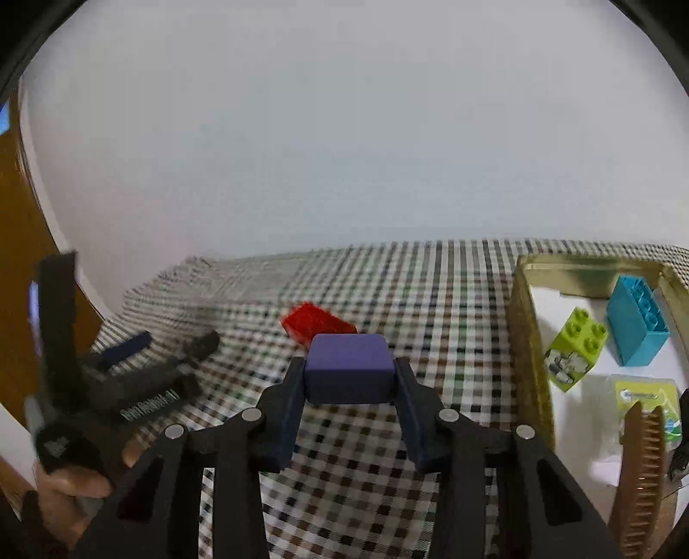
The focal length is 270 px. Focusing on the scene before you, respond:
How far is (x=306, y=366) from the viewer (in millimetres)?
116

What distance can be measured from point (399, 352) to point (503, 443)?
0.195 m

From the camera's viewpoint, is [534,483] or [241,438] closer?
[534,483]

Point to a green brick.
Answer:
(574, 348)

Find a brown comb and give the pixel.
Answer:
[642, 477]

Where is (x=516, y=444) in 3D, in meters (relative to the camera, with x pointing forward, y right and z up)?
(0.060, 0.051, -0.046)

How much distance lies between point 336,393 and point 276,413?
0.126 feet

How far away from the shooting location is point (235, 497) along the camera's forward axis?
44mm

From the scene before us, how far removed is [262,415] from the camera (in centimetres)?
7.7

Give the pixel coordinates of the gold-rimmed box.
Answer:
(527,345)

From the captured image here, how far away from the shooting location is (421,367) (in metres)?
0.238

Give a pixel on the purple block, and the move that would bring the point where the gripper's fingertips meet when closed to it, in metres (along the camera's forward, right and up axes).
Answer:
(347, 365), offset (-0.014, -0.003, 0.005)

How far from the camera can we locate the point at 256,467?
0.063m

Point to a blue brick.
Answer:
(635, 331)

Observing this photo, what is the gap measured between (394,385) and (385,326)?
0.177m

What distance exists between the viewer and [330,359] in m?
0.121

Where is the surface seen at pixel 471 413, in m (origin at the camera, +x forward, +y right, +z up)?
(0.188, 0.099, -0.099)

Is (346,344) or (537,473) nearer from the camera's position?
(537,473)

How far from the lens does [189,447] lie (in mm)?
61

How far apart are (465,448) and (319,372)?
0.231 feet

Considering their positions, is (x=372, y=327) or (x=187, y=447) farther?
(x=372, y=327)

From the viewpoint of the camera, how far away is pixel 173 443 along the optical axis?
0.057 meters
